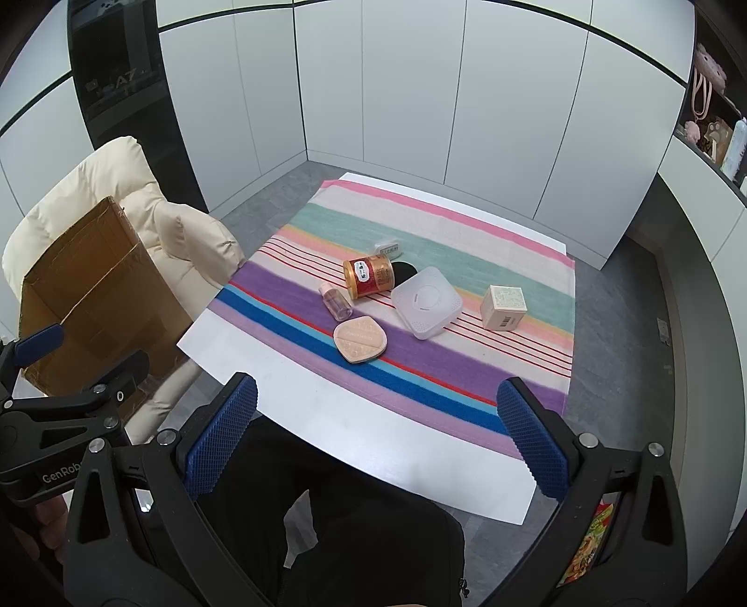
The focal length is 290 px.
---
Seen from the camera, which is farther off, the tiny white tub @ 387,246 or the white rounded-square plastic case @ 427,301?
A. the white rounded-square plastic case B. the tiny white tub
B.
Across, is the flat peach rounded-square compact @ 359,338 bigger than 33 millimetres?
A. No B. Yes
B.
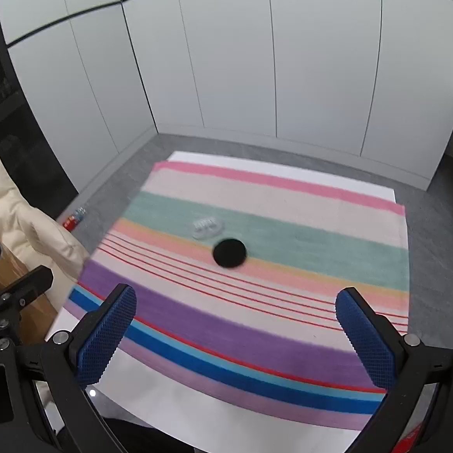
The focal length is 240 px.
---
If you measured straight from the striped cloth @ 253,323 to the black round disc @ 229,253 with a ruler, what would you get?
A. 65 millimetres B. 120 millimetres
B.
